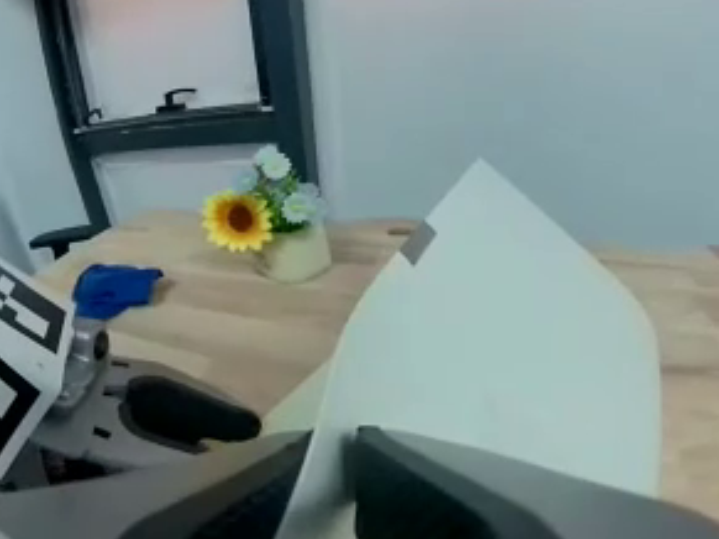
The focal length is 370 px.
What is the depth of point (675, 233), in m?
0.820
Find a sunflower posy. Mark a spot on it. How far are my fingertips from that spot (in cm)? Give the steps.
Where the fingertips would meet: pixel (328, 420), depth ≈ 10.7 cm
Sunflower posy: pixel (243, 206), depth ≈ 47.9 cm
Forward = object depth - fingertip depth = 47.9 - 10.7 = 37.2 cm
Right of the fingertips ≈ -13.7 cm
Down from the fingertips ≈ -10.5 cm
Total distance = √(forward² + right² + down²) = √(37.2² + (-13.7)² + (-10.5)²) = 41.0 cm
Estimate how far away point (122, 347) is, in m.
0.418
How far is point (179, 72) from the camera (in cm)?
98.4
